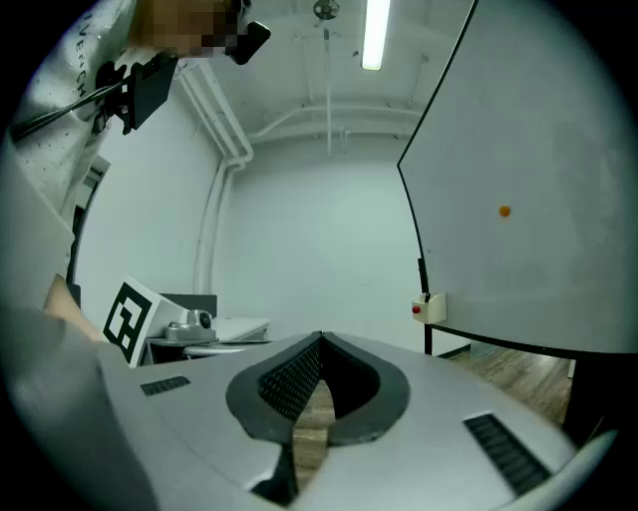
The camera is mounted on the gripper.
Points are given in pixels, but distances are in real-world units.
How far is the spot at pixel (x=342, y=138) from the spot at pixel (x=301, y=283)? No need to be exact. Tell me briefly.
=> Just about 2.4 meters.
Compute the depth of the spot at pixel (x=354, y=150) in camera coordinates. No need to be exact. Answer in a sentence.
=> The depth is 2.2 meters.
Under 4.2 meters from the camera, the spot at pixel (x=338, y=195)? Write 1 for yes and 0 for no.
=> 1
Which lies at the greater depth: the spot at pixel (x=268, y=351) or the spot at pixel (x=342, y=138)? Answer in a sentence.
=> The spot at pixel (x=342, y=138) is farther.
Does the spot at pixel (x=267, y=226) fall at a range of less than 4 meters from the camera? Write 1 for yes and 0 for no.
=> 1
what depth is the spot at pixel (x=301, y=283) at
No need to be exact. Tell me briefly.
=> About 1.8 meters from the camera.
